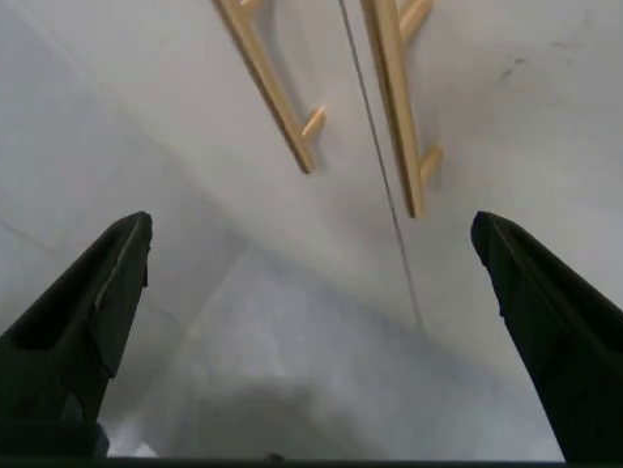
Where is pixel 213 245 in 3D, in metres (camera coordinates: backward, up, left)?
(-0.813, -0.021, 0.188)

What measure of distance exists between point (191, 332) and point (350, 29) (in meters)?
0.799

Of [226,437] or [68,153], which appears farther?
[226,437]

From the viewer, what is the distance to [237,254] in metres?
0.873

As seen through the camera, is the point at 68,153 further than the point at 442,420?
No

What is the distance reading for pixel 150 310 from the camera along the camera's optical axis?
0.765 metres

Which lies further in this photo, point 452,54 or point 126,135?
point 126,135

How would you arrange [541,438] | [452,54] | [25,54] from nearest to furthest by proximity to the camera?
[452,54]
[25,54]
[541,438]

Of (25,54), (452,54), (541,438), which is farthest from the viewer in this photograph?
(541,438)

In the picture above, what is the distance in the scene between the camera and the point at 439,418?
2.349ft

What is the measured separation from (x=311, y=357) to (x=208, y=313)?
233 mm

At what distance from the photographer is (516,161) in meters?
0.190

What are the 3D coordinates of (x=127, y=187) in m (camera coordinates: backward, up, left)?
(-0.611, 0.068, 0.270)

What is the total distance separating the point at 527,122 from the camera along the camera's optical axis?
166 mm

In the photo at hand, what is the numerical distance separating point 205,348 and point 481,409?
54.0cm

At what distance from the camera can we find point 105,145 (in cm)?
55.4

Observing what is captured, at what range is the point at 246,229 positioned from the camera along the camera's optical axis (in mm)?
810

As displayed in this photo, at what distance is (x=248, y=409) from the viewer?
82.1 cm

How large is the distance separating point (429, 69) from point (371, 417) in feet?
2.279

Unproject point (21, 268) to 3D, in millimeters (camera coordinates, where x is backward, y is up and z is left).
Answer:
(-542, -46, 384)

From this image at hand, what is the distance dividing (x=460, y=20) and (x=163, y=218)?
62.0cm

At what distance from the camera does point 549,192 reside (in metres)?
0.196
